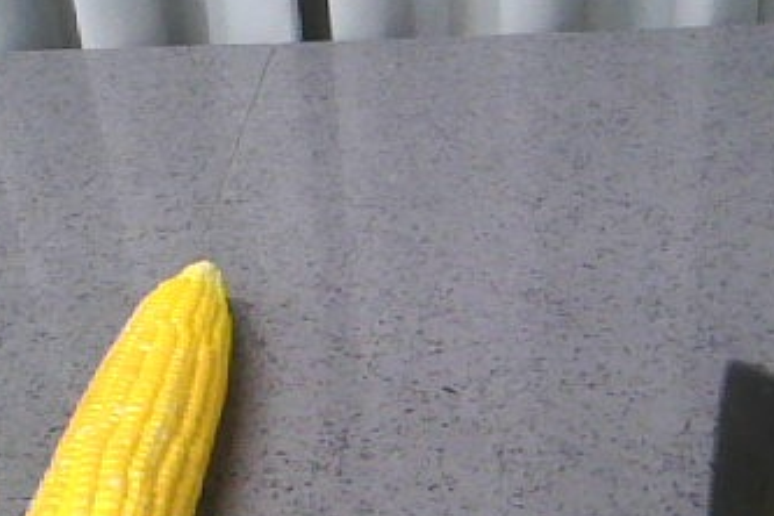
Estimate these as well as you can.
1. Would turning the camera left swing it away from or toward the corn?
toward
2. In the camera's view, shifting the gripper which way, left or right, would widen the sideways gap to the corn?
right
